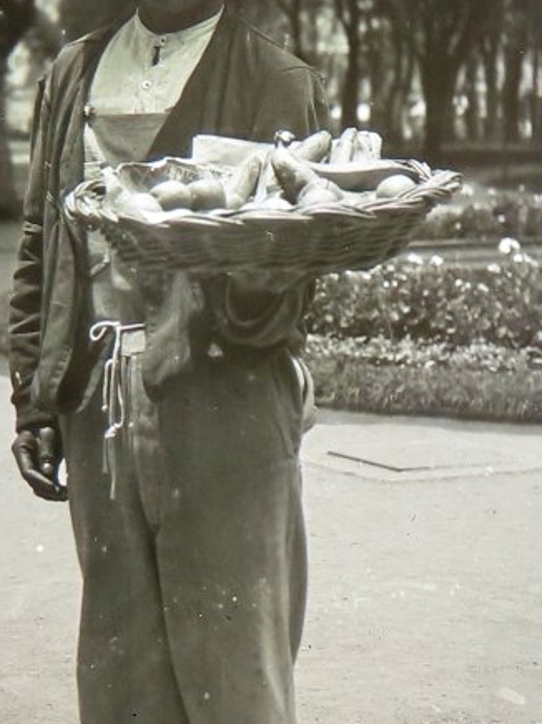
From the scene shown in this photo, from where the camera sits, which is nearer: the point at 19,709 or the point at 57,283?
the point at 57,283

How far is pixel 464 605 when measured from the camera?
5089mm

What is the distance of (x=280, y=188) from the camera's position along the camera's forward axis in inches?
103

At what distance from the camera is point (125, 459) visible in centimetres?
288

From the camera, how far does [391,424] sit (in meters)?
7.14

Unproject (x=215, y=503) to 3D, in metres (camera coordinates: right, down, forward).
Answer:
(-0.10, 0.27, 2.83)

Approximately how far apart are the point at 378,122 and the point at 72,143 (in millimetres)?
2466

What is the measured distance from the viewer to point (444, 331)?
331 inches

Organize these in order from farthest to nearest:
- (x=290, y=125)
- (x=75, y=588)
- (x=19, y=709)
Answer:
(x=75, y=588)
(x=19, y=709)
(x=290, y=125)

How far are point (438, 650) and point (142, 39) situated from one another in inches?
95.9

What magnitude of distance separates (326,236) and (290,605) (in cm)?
86

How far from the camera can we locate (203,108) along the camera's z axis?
289cm

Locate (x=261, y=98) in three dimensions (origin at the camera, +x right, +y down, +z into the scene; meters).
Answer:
(-0.02, -0.50, 2.90)

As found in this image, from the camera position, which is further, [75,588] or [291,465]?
[75,588]

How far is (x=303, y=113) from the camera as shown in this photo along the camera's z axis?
2.89 metres

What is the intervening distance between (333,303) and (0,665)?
431 centimetres

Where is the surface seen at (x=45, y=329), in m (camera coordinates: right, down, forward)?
(-0.45, -0.06, 3.01)

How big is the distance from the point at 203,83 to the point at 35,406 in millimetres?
745

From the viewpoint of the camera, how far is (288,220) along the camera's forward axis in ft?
7.97

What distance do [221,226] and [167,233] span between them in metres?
0.09

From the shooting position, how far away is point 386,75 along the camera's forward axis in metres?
5.25

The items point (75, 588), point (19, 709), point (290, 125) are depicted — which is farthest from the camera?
point (75, 588)

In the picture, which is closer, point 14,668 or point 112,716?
point 112,716
